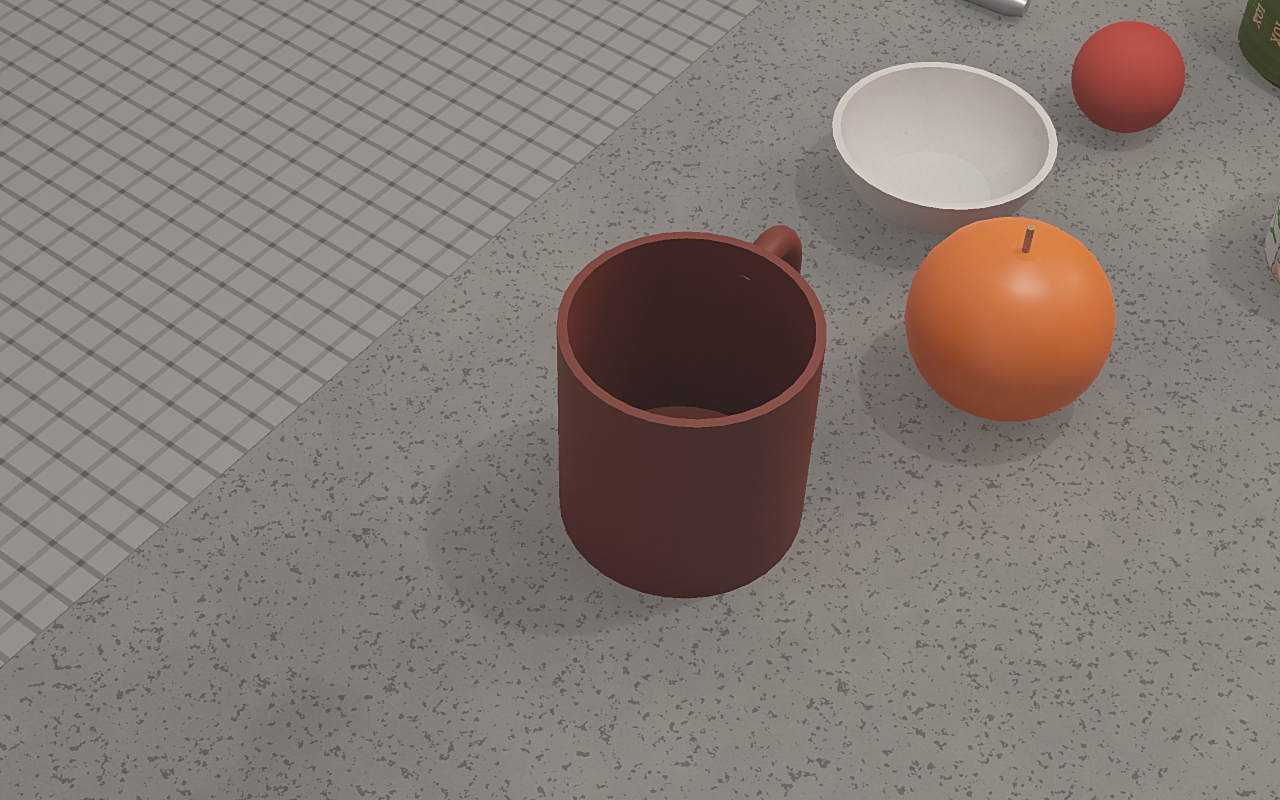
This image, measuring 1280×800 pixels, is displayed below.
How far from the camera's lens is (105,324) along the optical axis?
63.43 inches

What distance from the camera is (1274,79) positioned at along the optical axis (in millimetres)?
762

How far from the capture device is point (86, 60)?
184.2 cm

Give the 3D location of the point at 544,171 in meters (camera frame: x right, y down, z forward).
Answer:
(-0.088, -0.210, 1.751)

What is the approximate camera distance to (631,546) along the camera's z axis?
1.911 ft

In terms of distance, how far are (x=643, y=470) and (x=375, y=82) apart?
1.341 meters

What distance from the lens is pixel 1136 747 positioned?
1.853 feet

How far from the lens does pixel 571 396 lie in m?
0.557

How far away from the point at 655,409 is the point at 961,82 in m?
0.190

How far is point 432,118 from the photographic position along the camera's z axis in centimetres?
179.6

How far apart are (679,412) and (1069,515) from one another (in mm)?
133

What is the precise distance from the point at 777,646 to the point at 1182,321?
8.17 inches

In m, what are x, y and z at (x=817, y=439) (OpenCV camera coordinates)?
(0.060, 0.013, 0.641)

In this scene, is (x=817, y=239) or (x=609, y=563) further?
(x=817, y=239)

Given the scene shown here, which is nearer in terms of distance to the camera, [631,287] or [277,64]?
[631,287]

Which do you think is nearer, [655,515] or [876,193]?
[655,515]

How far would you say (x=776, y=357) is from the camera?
0.605 metres
